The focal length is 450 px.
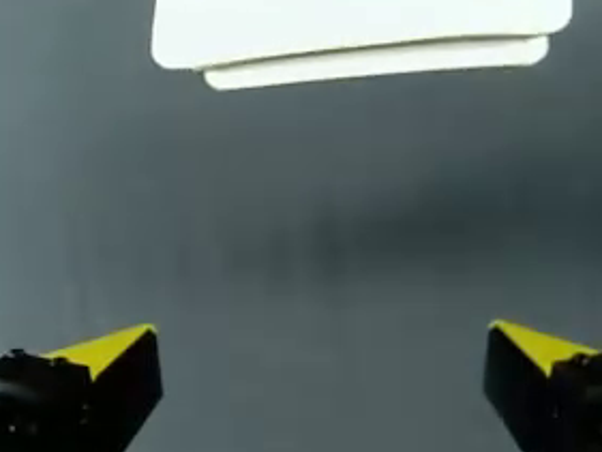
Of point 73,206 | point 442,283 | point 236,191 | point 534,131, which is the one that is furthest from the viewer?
point 73,206

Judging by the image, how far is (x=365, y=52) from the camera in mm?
231

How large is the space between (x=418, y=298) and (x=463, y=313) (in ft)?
0.09

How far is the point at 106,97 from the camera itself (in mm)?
301

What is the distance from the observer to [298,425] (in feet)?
0.91

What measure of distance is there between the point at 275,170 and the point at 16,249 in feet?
0.88

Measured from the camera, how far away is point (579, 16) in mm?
194

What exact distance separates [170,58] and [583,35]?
0.22 m

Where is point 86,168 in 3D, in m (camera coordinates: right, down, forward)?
(-0.161, -0.039, 0.314)

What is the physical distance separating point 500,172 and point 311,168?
0.10m

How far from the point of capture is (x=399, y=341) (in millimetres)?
250

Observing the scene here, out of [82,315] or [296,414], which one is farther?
[82,315]

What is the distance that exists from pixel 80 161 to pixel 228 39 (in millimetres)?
185

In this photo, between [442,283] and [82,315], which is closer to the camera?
[442,283]

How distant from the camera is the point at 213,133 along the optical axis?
0.899 feet

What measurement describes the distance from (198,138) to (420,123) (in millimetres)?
137

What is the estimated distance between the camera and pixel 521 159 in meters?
0.22

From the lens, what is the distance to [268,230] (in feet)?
0.88

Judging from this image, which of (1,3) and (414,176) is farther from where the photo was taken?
(1,3)

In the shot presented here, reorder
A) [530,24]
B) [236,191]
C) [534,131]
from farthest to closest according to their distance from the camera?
[236,191]
[534,131]
[530,24]

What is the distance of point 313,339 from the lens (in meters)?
0.27

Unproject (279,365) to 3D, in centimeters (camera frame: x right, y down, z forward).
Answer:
(-1.4, 8.8, 27.7)

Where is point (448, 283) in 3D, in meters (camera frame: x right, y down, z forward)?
(0.080, 0.033, 0.237)
